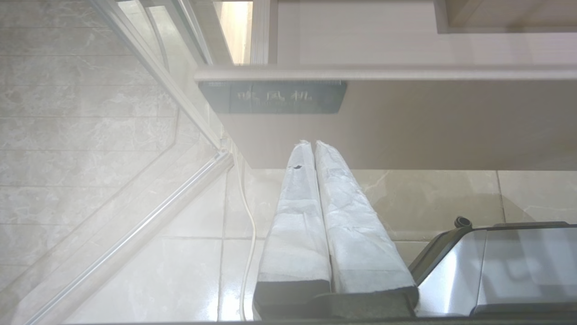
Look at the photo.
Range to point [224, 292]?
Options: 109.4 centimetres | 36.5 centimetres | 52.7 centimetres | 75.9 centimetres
52.7 centimetres
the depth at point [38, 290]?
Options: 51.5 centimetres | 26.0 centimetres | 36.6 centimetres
51.5 centimetres
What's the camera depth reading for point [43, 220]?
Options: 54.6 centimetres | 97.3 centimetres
54.6 centimetres
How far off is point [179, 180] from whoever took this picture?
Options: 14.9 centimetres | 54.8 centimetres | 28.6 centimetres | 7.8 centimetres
54.8 centimetres
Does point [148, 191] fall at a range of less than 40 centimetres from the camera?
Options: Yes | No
No
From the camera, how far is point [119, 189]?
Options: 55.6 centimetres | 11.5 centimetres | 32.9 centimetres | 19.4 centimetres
55.6 centimetres
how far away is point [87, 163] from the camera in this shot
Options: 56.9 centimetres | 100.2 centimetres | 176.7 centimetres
56.9 centimetres
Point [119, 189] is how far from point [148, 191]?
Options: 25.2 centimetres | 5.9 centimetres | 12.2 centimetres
5.9 centimetres
